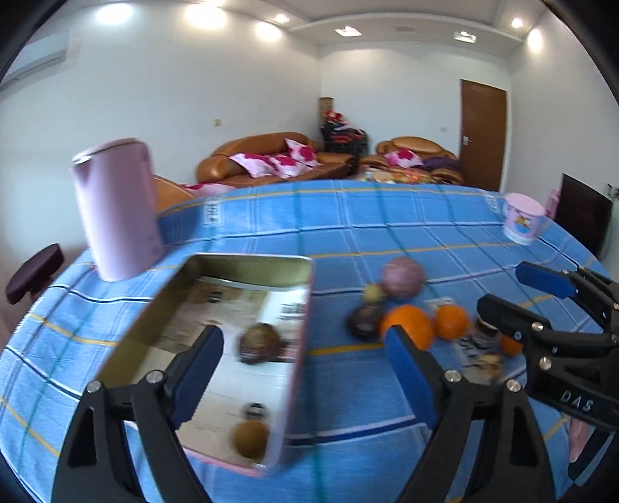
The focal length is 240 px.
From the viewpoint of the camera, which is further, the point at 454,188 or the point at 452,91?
the point at 452,91

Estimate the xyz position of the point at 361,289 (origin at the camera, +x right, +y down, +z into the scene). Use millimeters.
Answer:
(68, 28, 269)

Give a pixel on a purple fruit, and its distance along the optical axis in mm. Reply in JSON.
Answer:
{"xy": [402, 278], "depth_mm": 225}

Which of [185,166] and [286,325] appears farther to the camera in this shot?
[185,166]

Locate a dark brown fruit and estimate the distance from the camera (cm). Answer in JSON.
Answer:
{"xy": [260, 343], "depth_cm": 18.4}

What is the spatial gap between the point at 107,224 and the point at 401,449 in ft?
1.409

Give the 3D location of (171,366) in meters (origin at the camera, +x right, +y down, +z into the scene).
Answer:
(-0.050, 0.038, 0.073)

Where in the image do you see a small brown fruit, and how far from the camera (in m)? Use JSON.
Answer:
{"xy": [250, 438], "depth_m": 0.121}

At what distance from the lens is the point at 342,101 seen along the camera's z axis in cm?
358.7

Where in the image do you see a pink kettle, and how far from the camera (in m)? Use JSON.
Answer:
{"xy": [116, 209], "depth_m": 0.261}

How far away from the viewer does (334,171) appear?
9.228 ft

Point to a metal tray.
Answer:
[302,271]

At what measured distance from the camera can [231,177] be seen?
2189 millimetres

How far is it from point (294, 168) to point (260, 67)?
1.742 m

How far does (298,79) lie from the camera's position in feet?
10.041

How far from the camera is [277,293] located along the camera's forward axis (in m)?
0.264

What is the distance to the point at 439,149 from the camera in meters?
2.968

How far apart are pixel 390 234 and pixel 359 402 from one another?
0.295 m

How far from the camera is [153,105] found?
5.008ft

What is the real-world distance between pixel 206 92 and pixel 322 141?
2.490 metres

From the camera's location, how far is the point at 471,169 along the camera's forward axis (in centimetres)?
306.7

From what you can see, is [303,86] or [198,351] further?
[303,86]
